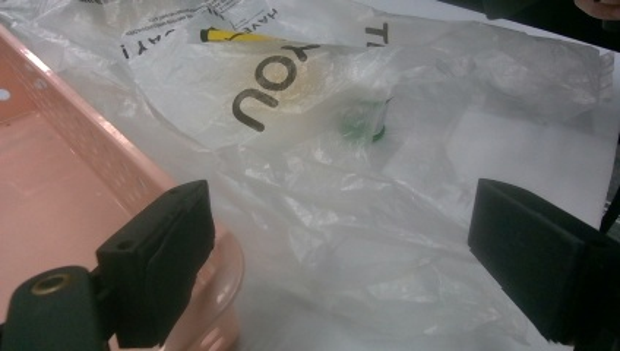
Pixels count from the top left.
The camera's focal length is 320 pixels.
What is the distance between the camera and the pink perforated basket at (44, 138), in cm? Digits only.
24.7
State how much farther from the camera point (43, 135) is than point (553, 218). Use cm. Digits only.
17.8
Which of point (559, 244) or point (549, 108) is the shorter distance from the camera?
point (559, 244)
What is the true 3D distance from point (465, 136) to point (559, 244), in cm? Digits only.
23.2
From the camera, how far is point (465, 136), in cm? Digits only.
27.7
